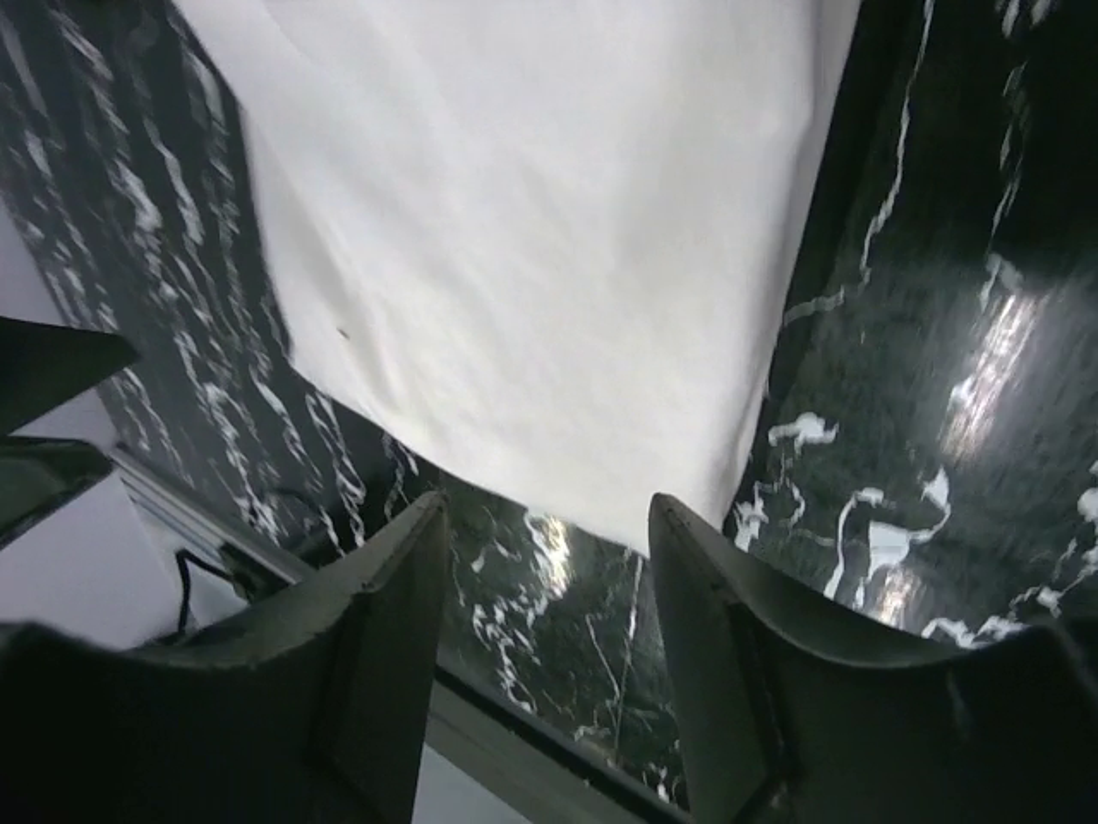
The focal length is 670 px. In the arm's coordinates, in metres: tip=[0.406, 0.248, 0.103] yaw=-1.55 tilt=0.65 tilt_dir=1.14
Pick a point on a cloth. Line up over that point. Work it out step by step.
Cloth: at (532, 206)
Where the gripper would land: (681, 377)
Error right in the picture ~ -0.055 m
Error up in the picture ~ 0.039 m
Picture right, in the arm's axes = (cos(yaw), sin(yaw)) = (cos(-1.55), sin(-1.55)) = (0.021, -1.000)
Picture up, in the arm's axes = (-sin(yaw), cos(yaw)) = (1.000, 0.021)
Move = error right * picture right + error up * picture up = -0.055 * (0.021, -1.000) + 0.039 * (1.000, 0.021) = (0.038, 0.056) m
Target = tip + move = (0.406, 0.248) + (0.038, 0.056) = (0.444, 0.304) m
Distance to move = sqrt(0.038**2 + 0.056**2) = 0.068 m
Lined up before the move (within 0.02 m)? 0.068 >= 0.02, so no
